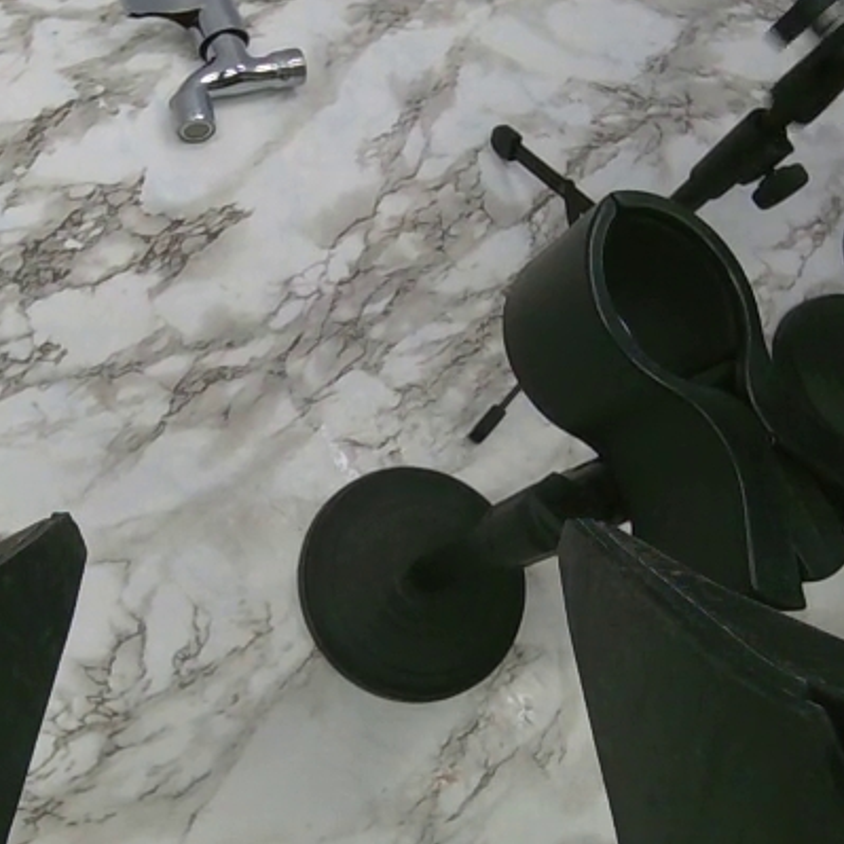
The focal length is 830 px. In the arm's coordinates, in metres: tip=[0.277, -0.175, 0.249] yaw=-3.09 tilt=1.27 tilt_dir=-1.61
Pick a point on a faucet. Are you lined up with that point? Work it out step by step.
Faucet: at (208, 11)
Spot straight below the gripper: (204, 676)
Error right in the image ~ -0.026 m
Error up in the image ~ 0.337 m
Image right, in the arm's axes = (cos(yaw), sin(yaw)) = (cos(-3.09), sin(-3.09)) = (-0.999, -0.052)
Image up, in the arm's axes = (-sin(yaw), cos(yaw)) = (0.052, -0.999)
Move = error right * image right + error up * image up = -0.026 * (-0.999, -0.052) + 0.337 * (0.052, -0.999) = (0.043, -0.335) m
Goal = tip + move = (0.277, -0.175) + (0.043, -0.335) = (0.320, -0.510) m
Distance to move = sqrt(0.043**2 + (-0.335)**2) = 0.338 m
Lined up (within 0.02 m)? 0.338 >= 0.02, so no
